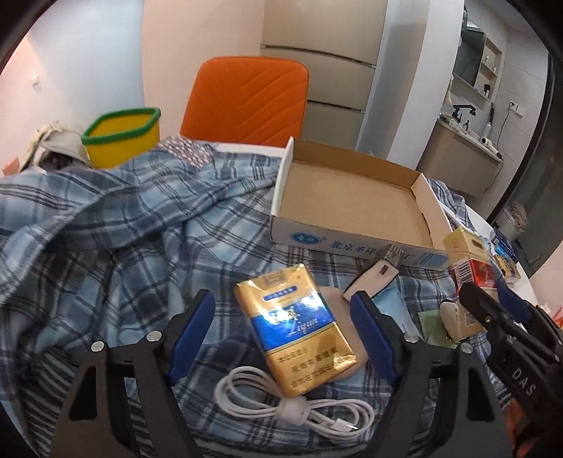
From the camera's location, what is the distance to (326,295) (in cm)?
17.3

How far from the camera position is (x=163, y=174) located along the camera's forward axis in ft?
0.788

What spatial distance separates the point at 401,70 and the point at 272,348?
1417 mm

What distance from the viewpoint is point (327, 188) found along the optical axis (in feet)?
1.003

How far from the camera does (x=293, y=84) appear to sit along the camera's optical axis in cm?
44.3

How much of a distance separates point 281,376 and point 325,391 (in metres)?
0.048

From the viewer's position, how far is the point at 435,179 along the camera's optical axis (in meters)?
1.167

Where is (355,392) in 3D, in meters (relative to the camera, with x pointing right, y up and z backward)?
(0.060, -0.126, -0.132)

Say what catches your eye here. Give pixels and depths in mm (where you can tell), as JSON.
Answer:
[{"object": "orange chair", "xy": [246, 99], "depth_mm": 494}, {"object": "light blue mask", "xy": [390, 299], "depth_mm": 153}, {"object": "blue plaid shirt", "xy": [123, 218], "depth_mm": 168}, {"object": "red pack", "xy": [471, 270]}, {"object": "coiled white cable", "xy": [291, 405]}, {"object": "gold-and-blue soft cigarette pack", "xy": [293, 329], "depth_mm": 132}]

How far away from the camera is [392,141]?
1.038m

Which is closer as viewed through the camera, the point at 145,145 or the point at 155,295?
the point at 155,295

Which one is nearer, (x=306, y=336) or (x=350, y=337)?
(x=306, y=336)

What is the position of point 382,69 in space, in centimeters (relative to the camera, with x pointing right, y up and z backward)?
(69.3, 112.5, -102.5)

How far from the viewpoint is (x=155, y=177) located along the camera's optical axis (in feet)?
0.766

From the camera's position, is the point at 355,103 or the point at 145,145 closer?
the point at 145,145

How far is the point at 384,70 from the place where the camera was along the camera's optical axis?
999mm

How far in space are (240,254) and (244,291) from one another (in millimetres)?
80

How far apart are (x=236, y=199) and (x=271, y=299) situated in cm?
16.8
